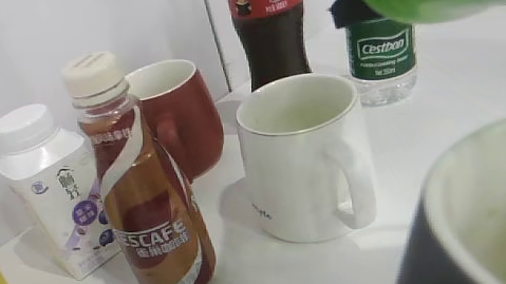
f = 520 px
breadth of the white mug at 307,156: 8.5 cm
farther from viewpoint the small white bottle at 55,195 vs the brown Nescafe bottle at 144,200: the small white bottle
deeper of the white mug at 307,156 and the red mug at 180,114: the red mug
